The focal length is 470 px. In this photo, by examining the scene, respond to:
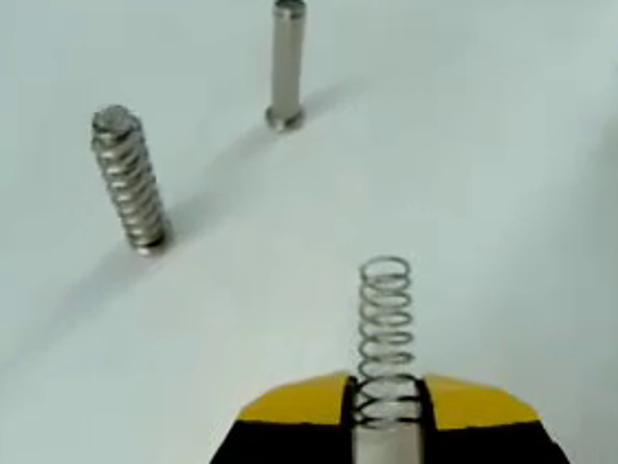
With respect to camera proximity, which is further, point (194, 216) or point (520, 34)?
point (520, 34)

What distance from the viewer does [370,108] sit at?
0.205 m

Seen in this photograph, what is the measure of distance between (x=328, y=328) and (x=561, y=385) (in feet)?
0.268

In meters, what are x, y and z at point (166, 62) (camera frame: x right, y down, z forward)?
(-0.073, -0.081, 0.214)

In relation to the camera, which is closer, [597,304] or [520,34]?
[597,304]

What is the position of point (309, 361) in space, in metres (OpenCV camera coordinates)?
(-0.001, 0.040, 0.141)

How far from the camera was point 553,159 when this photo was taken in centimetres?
19.6

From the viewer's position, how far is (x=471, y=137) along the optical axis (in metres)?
0.199

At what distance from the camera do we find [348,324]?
0.149 meters

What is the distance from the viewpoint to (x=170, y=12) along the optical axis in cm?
24.0

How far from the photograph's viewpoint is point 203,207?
17.0 cm

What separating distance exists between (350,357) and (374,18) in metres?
0.197

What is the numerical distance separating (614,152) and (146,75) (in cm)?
24.0

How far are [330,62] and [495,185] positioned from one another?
102 millimetres

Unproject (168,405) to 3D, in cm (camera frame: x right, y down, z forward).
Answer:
(-4.3, 5.3, 13.0)

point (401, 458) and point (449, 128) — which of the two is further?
point (449, 128)

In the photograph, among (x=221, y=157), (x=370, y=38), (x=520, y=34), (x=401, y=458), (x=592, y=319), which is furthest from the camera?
(x=520, y=34)

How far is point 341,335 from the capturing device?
14.7 centimetres

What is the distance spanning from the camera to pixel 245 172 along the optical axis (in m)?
0.180

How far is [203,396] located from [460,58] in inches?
8.30

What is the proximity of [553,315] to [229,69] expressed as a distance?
17.9cm

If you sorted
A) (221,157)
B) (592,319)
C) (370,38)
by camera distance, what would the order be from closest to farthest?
(592,319), (221,157), (370,38)

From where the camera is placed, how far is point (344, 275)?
0.520 ft
